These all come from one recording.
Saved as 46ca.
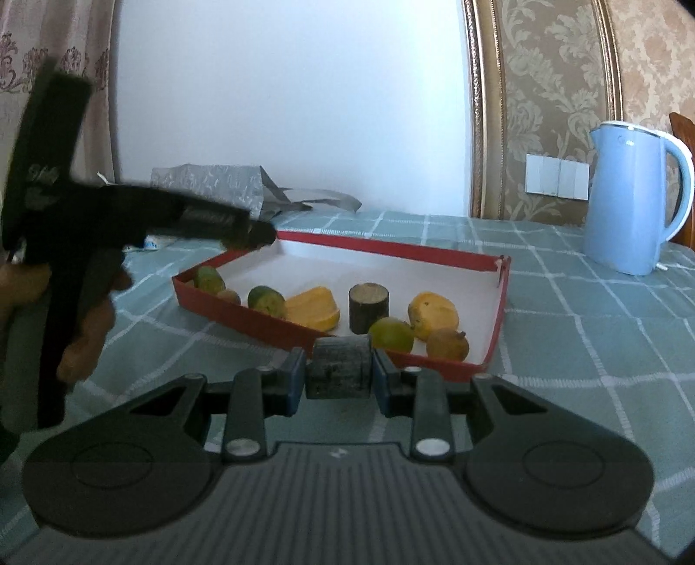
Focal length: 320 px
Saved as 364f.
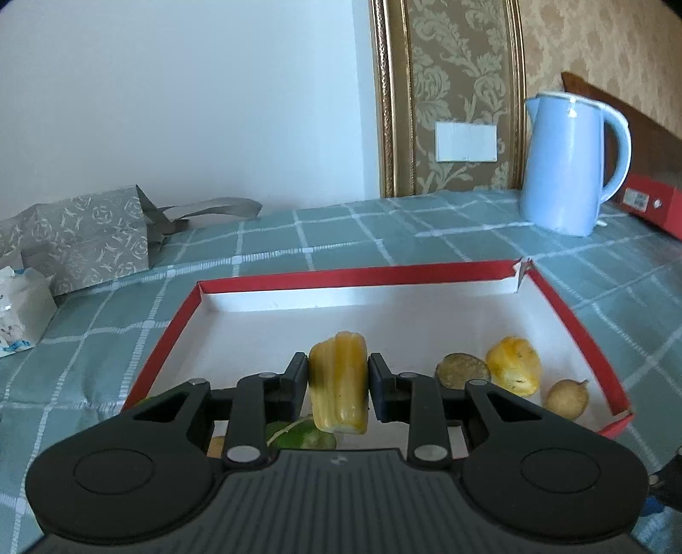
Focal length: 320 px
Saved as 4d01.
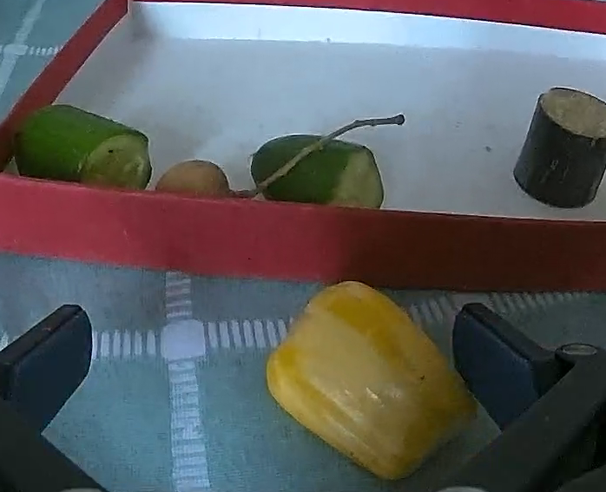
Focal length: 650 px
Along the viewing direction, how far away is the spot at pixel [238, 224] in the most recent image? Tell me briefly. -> Around 7.4 inches.
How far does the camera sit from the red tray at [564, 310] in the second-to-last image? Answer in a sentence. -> Its depth is about 8.3 inches.
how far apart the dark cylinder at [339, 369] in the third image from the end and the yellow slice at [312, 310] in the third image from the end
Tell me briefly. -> Looks like 6.0 inches.
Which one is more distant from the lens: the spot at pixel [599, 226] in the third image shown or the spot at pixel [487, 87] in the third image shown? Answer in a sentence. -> The more distant is the spot at pixel [487, 87] in the third image shown.
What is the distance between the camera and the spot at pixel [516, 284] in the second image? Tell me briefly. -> About 11.1 inches.
